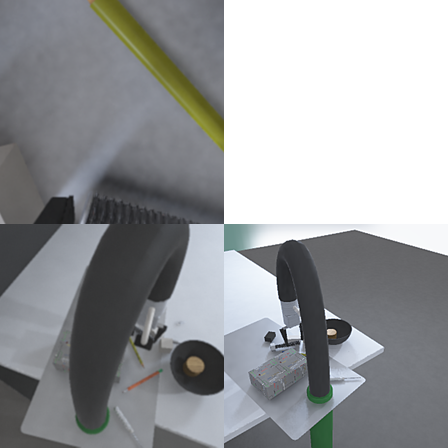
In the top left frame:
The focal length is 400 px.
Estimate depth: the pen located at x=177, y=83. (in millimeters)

147 millimeters.

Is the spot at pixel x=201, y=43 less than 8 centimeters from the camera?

No.

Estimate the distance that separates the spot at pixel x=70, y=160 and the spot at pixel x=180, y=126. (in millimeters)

50 millimeters.

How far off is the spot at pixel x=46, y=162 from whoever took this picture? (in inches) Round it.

7 inches.

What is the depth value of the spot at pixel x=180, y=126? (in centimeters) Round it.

16 centimeters.

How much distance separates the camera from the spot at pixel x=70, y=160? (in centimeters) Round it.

17 centimeters.

